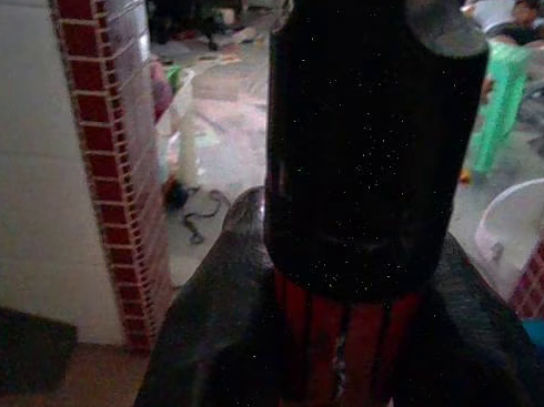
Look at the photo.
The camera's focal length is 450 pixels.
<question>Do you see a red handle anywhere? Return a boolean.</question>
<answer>True</answer>
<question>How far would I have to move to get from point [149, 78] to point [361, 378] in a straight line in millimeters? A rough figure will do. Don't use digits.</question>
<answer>Seven hundred sixty-six millimetres.</answer>
